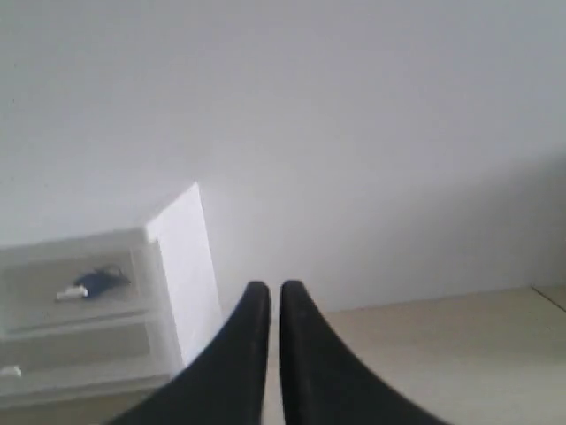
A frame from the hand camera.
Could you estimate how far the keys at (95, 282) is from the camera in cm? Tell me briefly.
Its depth is about 46.4cm.
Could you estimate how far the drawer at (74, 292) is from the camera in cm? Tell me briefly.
Its depth is about 46.6cm.
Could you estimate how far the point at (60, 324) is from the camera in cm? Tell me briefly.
Its depth is about 46.9cm.
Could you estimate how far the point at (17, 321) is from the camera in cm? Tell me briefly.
Its depth is about 46.7cm.
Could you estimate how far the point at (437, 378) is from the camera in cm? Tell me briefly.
Its depth is about 49.9cm.
